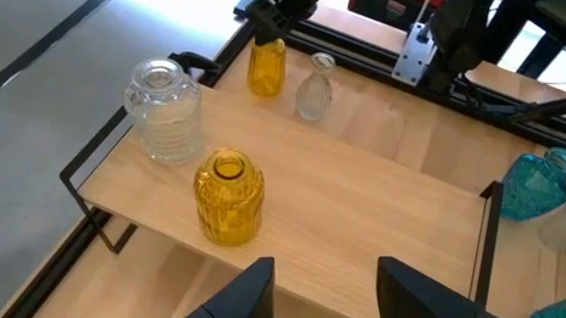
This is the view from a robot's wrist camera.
The along-axis distance from the fingertips to the amber vase located at (228, 177) works out to 21.4 cm.
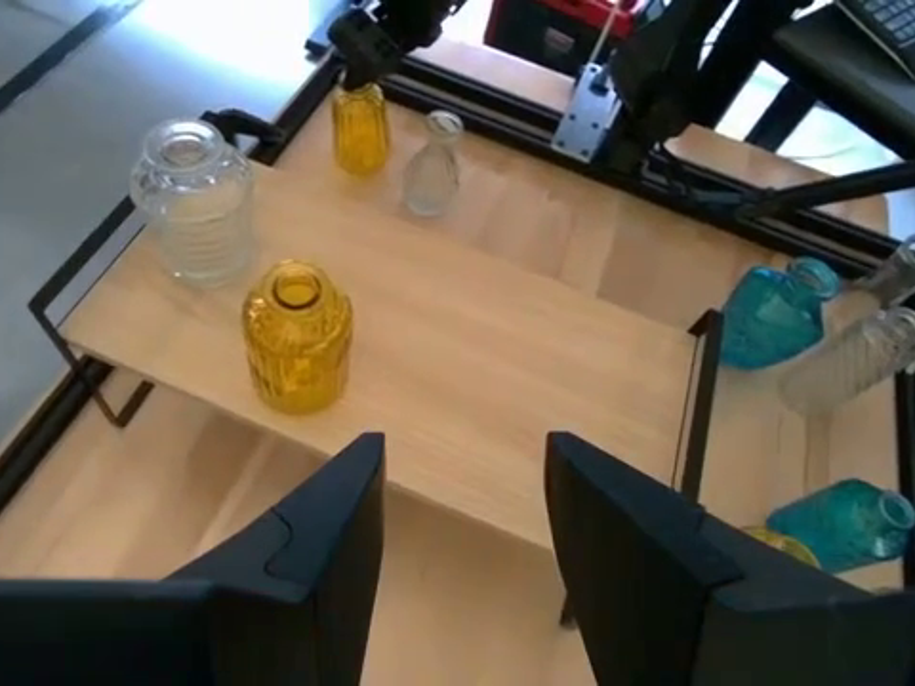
The along-axis distance from the fingertips to the amber vase located at (296, 307) works out to 21.2 cm.
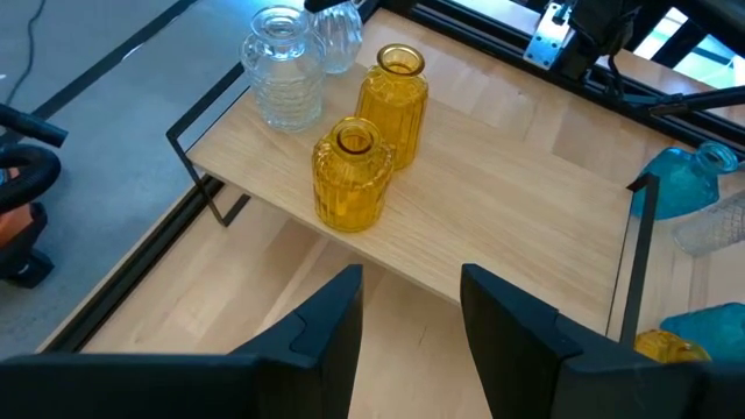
The along-axis distance from the fingertips to the amber vase located at (391, 104) works out to 20.8 cm.
